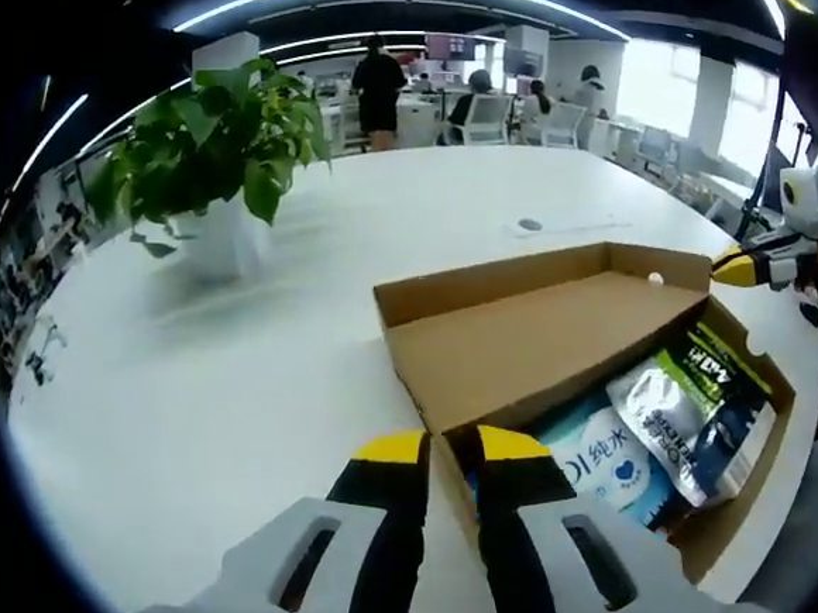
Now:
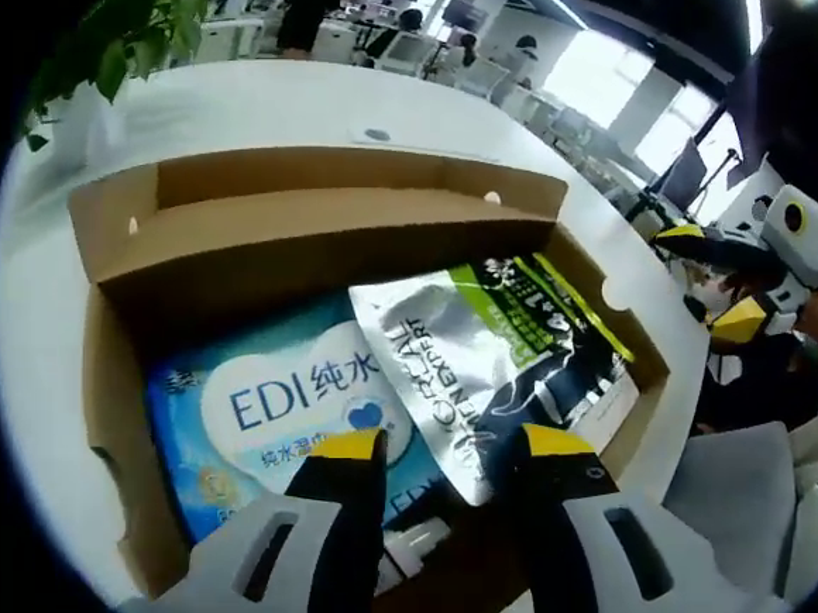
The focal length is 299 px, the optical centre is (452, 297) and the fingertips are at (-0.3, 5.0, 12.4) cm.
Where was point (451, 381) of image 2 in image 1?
[674, 435]
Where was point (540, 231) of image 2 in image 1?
[700, 306]
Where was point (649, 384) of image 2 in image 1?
[782, 405]
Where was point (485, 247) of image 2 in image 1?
[672, 332]
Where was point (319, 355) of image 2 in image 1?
[590, 437]
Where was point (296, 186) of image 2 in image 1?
[505, 294]
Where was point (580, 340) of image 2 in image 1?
[738, 386]
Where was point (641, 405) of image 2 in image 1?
[777, 423]
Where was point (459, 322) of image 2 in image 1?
[669, 394]
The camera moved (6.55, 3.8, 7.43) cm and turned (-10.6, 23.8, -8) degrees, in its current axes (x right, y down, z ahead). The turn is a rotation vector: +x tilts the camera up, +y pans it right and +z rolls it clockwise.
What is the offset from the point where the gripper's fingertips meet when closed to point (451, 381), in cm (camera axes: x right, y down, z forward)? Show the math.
Same point in image 1: (674, 435)
Lens distortion: too large to triangulate
Depth by eye: about 13.4 cm
Right of the camera = (x - centre x) * depth / focal length = (451 - 452) * 13.4 / 299 = 0.0 cm
Down from the camera = (y - centre y) * depth / focal length = (381 - 297) * 13.4 / 299 = 3.8 cm
Offset = (right, down, depth) - fingertips = (0.0, 3.8, 13.4) - (-0.3, 5.0, 12.4) = (0.3, -1.2, 1.0) cm
Would the fingertips close on that exact spot? maybe
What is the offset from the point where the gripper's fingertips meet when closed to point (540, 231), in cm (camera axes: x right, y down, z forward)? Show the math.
Same point in image 1: (700, 306)
Lens distortion: too large to triangulate
Depth by eye: about 22.4 cm
Right of the camera: about 7.0 cm
Down from the camera: about -5.2 cm
Offset = (right, down, depth) - fingertips = (7.0, -5.2, 22.4) - (-0.3, 5.0, 12.4) = (7.3, -10.2, 10.0) cm
Would the fingertips close on that exact spot? no
